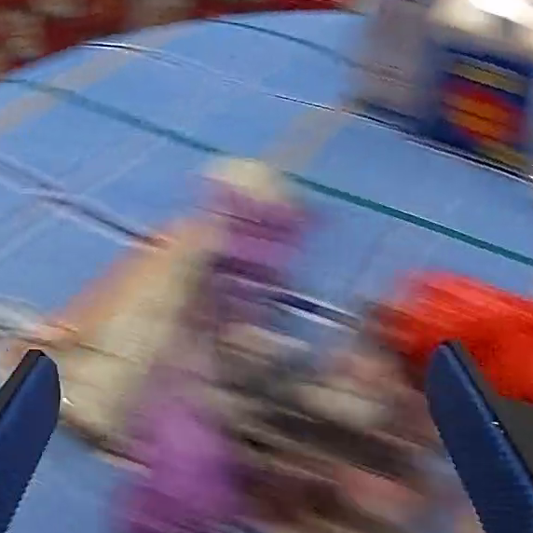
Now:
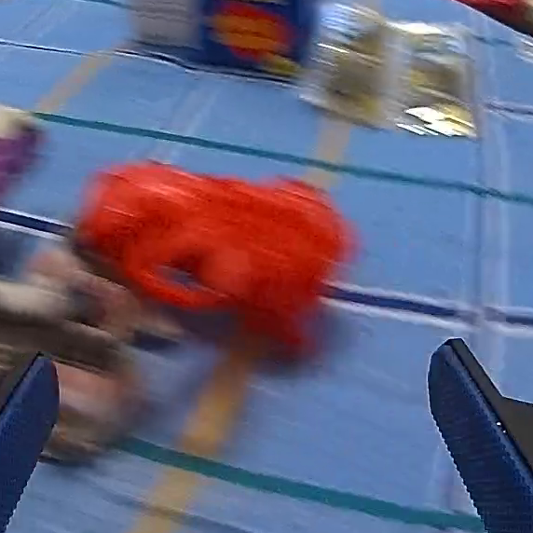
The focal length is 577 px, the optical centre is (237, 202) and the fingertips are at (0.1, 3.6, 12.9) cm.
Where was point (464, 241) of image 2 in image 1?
out of view
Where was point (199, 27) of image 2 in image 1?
[429, 100]
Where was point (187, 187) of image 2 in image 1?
[503, 307]
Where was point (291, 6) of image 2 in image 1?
[524, 97]
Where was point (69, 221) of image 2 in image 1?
[363, 315]
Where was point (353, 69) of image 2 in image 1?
out of view
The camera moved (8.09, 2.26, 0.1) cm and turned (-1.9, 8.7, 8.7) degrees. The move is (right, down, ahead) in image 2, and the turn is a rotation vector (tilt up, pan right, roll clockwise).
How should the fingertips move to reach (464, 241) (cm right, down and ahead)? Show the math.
In image 1: out of view, so can't triangulate
Estimated depth ≈ 23.0 cm
Right of the camera ≈ 9.6 cm
Down from the camera ≈ 1.7 cm
Offset = (right, down, depth) - fingertips = (9.6, 1.7, 23.0) - (0.1, 3.6, 12.9) = (9.5, -1.9, 10.1) cm
Would the fingertips close on that exact spot? no
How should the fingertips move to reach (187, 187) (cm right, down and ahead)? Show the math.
In image 1: (503, 307)
Lens distortion: too large to triangulate
Estimated depth ≈ 18.4 cm
Right of the camera = (x - centre x) · depth / focal length = (187 - 237) · 18.4 / 577 = -1.6 cm
Down from the camera = (y - centre y) · depth / focal length = (187 - 202) · 18.4 / 577 = -0.5 cm
Offset = (right, down, depth) - fingertips = (-1.6, -0.5, 18.4) - (0.1, 3.6, 12.9) = (-1.7, -4.1, 5.5) cm
Would the fingertips close on that exact spot? no
